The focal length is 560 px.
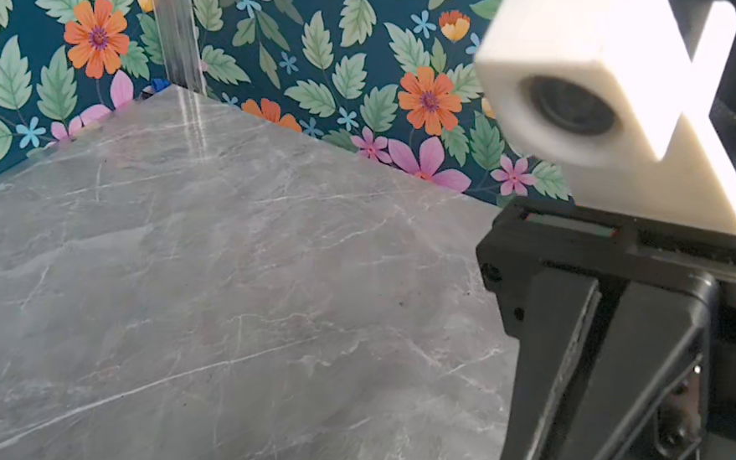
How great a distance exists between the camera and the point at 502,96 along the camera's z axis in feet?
0.36

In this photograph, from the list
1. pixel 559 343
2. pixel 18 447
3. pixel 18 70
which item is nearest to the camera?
pixel 559 343

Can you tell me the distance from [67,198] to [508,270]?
61.4 cm

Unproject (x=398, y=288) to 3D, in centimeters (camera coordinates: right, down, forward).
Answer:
(3.6, 5.8, 59.3)

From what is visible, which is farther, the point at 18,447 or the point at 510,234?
the point at 18,447

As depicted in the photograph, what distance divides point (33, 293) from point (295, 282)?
8.67 inches

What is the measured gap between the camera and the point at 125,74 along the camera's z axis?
0.83 metres

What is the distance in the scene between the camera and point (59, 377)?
0.52m

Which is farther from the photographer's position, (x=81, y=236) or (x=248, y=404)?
(x=81, y=236)

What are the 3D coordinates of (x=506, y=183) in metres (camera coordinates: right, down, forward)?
(0.193, -0.060, 0.752)

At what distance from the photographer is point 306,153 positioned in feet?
2.48

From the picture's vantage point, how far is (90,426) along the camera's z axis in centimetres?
48.8

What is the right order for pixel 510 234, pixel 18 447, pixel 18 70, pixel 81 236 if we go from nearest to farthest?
pixel 510 234
pixel 18 447
pixel 81 236
pixel 18 70

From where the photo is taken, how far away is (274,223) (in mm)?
661

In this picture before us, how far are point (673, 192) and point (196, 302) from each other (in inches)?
19.95

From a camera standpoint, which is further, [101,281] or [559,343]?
[101,281]

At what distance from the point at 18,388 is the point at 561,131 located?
52.0 cm

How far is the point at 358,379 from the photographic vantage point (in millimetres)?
515

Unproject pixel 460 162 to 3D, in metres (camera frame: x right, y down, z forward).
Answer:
(0.131, -0.086, 0.769)

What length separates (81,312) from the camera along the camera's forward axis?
56.8 centimetres

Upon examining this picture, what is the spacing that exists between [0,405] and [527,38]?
527 mm

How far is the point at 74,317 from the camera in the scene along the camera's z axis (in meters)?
0.56

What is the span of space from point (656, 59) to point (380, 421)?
1.419ft
